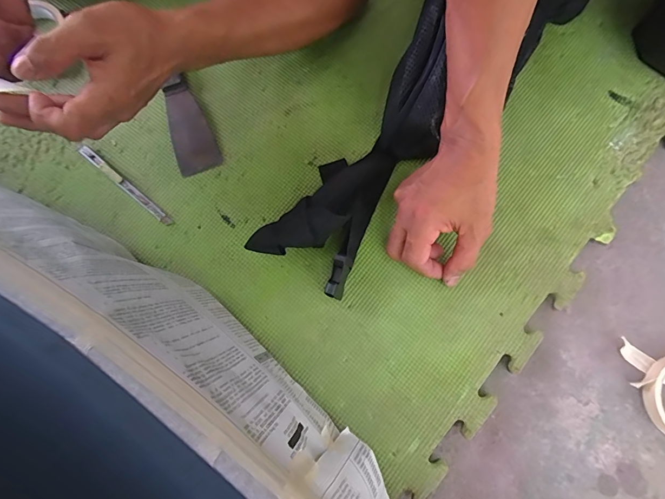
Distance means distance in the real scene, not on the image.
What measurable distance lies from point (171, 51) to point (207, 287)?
22.2cm

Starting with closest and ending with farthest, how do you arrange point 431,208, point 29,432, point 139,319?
point 29,432, point 139,319, point 431,208

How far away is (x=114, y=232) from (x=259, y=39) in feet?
0.843

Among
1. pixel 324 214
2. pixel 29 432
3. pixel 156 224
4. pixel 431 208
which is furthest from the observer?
pixel 156 224

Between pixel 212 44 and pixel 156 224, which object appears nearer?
pixel 212 44

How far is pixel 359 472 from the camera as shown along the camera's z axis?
0.997 ft

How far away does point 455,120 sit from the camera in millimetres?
345

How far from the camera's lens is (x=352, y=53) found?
0.455 metres

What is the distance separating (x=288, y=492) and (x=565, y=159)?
0.422 m

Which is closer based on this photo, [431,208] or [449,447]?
[431,208]

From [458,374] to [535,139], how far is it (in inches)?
10.73

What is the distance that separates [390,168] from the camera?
1.360 ft

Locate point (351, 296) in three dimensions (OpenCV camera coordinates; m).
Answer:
(0.021, 0.049, 0.400)

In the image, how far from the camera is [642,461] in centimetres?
36.8

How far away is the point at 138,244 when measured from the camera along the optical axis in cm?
42.9

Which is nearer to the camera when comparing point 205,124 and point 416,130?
point 416,130

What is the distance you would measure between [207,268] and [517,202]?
1.128ft

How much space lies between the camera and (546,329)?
40.2 cm

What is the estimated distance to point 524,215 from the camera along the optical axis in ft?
1.336

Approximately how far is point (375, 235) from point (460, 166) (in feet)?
0.379

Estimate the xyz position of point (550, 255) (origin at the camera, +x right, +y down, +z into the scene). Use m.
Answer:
(0.230, 0.006, 0.394)

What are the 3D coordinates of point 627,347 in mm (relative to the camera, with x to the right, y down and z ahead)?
(313, 103, 391)

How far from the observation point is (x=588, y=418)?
0.381 metres
